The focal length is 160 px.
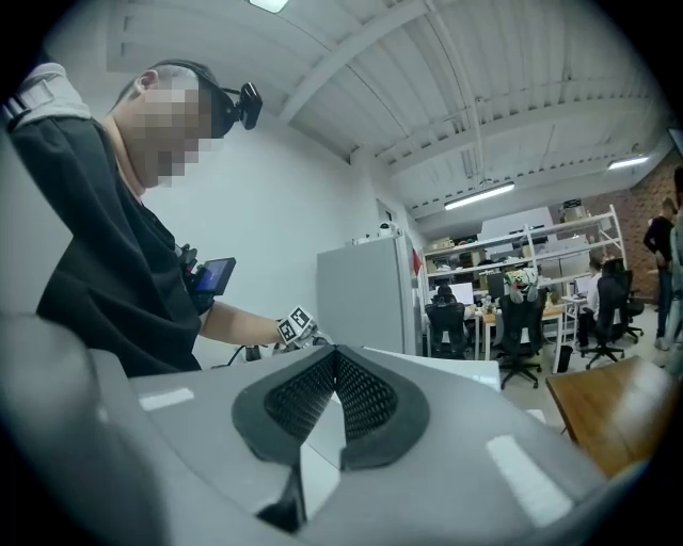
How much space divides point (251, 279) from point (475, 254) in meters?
3.43

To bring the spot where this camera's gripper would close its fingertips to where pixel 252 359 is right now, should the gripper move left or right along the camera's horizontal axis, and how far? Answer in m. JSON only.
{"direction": "left", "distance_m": 0.428}

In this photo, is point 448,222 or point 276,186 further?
point 448,222

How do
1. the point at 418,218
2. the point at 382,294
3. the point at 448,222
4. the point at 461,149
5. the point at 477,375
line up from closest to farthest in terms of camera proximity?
the point at 477,375 → the point at 382,294 → the point at 461,149 → the point at 448,222 → the point at 418,218

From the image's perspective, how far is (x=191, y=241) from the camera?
616 mm

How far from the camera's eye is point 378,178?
1.68m

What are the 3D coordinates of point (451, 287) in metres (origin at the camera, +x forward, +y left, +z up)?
(2.300, -1.787, -0.298)

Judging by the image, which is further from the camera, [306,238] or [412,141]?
[412,141]

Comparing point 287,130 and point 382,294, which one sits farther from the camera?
point 287,130

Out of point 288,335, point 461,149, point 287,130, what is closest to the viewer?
point 288,335

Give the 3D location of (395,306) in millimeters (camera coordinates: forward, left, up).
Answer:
(730, -257, -178)

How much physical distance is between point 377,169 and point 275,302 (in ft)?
5.92

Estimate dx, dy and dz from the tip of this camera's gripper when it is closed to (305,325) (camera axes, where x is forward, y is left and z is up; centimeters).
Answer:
(32.1, 9.0, -10.4)

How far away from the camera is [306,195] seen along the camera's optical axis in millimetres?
1196

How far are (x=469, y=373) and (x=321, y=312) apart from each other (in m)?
0.79

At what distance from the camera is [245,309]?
77.2cm

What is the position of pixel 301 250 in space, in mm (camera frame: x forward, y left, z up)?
(1091, 271, 130)

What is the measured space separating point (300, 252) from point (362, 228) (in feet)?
2.35

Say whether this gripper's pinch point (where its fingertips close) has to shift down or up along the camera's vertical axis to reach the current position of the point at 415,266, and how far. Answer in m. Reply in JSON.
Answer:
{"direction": "up", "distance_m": 0.070}

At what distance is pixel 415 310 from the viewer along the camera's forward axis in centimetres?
74.6

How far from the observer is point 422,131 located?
53.66 inches

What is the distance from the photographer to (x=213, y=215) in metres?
0.71

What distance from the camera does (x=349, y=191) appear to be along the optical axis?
163.1 centimetres

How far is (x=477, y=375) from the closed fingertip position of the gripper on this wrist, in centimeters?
38.9

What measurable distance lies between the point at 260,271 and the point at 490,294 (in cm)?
279.8

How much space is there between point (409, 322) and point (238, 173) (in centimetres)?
126.9

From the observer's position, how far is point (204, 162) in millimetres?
662
